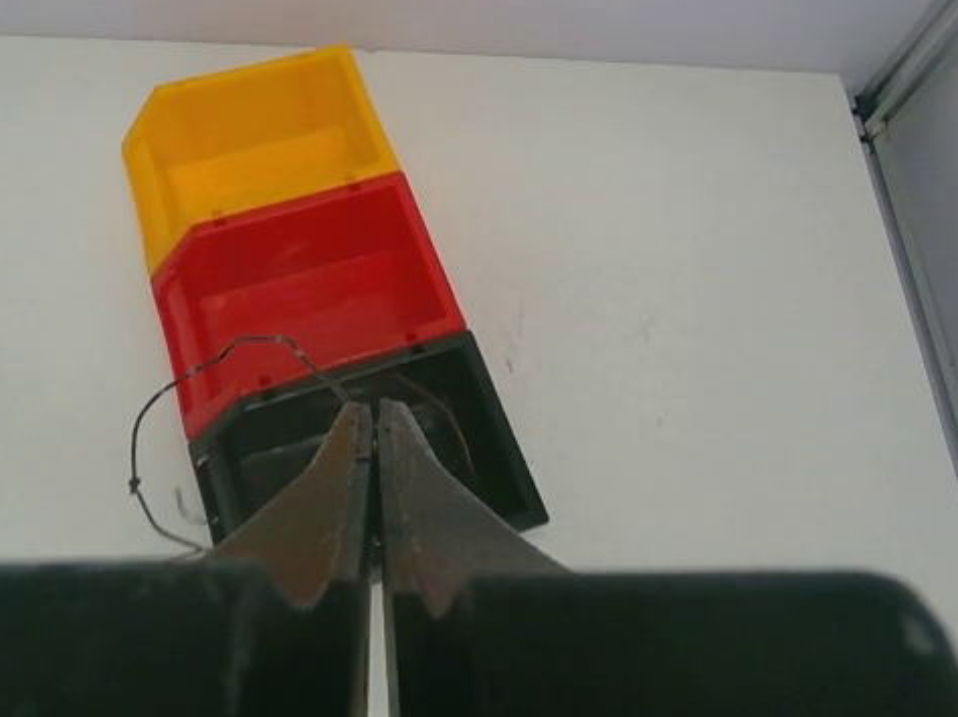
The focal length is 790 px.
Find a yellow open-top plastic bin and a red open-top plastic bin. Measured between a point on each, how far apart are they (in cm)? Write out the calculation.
Yellow open-top plastic bin: at (288, 128), depth ~ 60.2 cm
Red open-top plastic bin: at (332, 269), depth ~ 56.8 cm
Difference in the image plane ~ 11.6 cm
Depth difference = 60.2 - 56.8 = 3.4 cm
Straight-line distance = sqrt(difference in the image plane**2 + depth difference**2) = sqrt(11.6**2 + 3.4**2) = 12.1 cm
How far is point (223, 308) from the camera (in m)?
0.553
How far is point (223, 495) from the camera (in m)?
0.456
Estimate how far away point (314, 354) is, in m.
0.538
